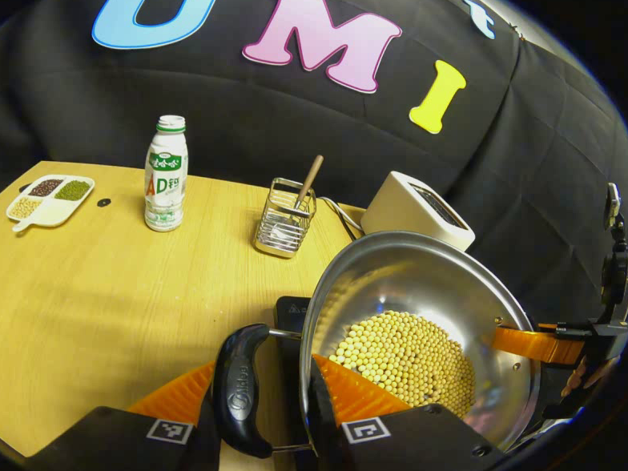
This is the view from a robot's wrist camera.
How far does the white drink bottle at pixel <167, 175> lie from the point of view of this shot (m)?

About 0.310 m.

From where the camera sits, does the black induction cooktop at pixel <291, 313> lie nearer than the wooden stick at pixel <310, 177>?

yes

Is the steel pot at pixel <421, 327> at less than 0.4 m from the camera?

yes

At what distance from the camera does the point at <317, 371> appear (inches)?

It's roughly 4.5 in from the lens.

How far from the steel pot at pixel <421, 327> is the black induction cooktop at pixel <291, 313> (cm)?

About 15.1 cm.

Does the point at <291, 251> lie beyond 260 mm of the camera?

yes

